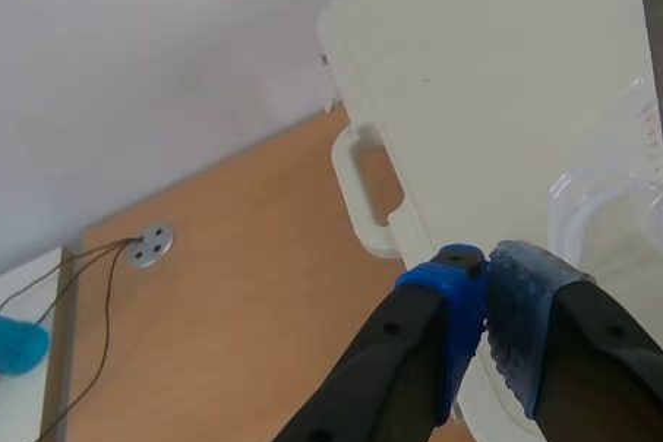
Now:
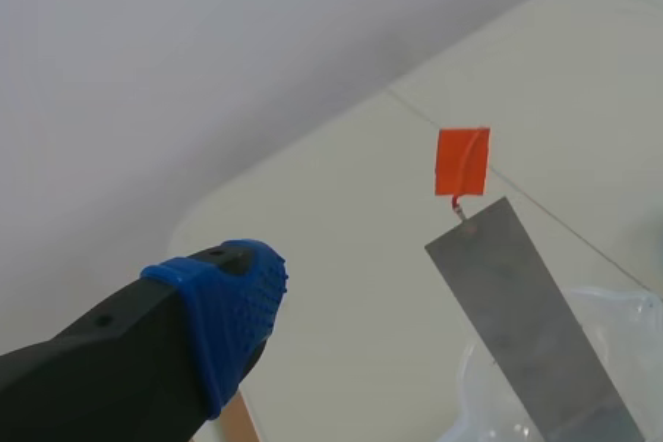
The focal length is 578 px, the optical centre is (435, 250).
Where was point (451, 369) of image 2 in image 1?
[581, 145]
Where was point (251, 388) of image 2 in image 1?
[393, 142]
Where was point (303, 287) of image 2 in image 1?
[446, 66]
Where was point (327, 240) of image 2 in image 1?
[471, 29]
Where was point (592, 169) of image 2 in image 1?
out of view
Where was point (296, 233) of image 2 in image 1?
[441, 20]
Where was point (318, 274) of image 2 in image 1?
[461, 57]
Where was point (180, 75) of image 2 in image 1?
out of view
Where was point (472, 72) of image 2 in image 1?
out of view
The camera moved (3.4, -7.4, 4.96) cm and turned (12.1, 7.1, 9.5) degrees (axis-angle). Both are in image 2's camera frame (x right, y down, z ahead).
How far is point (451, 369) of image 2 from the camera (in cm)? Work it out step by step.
In image 1: (581, 145)
Lens distortion: small
Without the rotation = (581, 145) rotated by (-12.1, -7.1, -9.5) degrees = (496, 253)
Disparity in y = 253 - 369 = -116 px
Pixels from centre = 253 - 250 = 3 px
Depth = (focal length × move down - pixels from centre × move ahead) / disparity = (578 × (-7.4) - 3 × 4.96) / (-116) = (-4277.2 - 14.88) / (-116) = -4292.08 / (-116) = 37.0 cm
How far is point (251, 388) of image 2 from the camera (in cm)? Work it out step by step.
In image 1: (393, 142)
Lens distortion: small
Without the rotation = (393, 142) rotated by (-12.1, -7.1, -9.5) degrees = (314, 278)
Disparity in y = 278 - 388 = -110 px
Pixels from centre = 278 - 250 = 28 px
Depth = (focal length × move down - pixels from centre × move ahead) / disparity = (578 × (-7.4) - 28 × 4.96) / (-110) = (-4277.2 - 138.88) / (-110) = -4416.08 / (-110) = 40.1 cm
